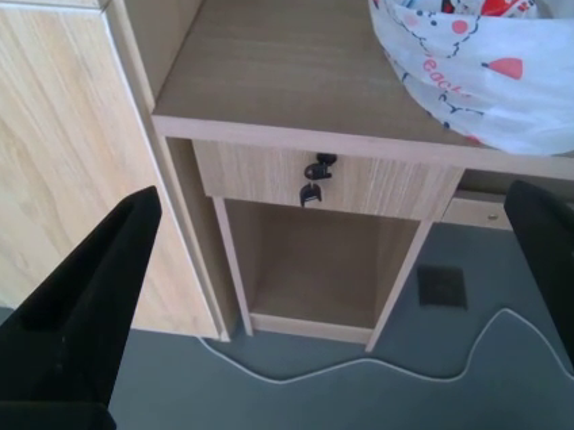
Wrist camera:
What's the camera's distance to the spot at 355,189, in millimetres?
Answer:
517
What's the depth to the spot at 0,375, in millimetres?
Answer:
76
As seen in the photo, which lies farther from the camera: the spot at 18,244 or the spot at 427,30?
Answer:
spot at 18,244
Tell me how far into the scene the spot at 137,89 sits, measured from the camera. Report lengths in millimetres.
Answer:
429
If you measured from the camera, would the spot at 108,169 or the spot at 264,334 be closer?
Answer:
spot at 108,169
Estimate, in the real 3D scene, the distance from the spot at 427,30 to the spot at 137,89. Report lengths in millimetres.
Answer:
265
